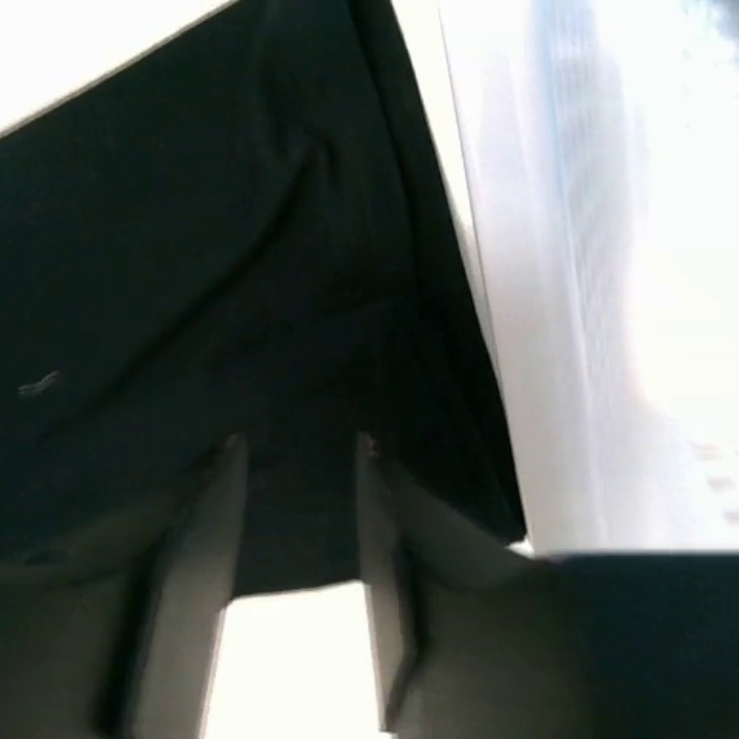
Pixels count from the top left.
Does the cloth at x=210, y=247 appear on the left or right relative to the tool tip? left
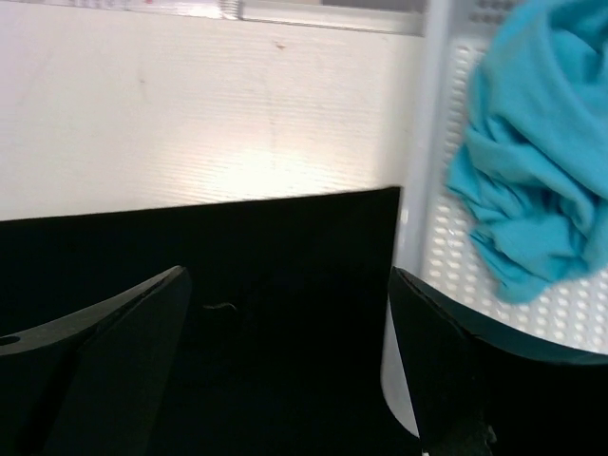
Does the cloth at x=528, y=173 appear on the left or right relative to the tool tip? right
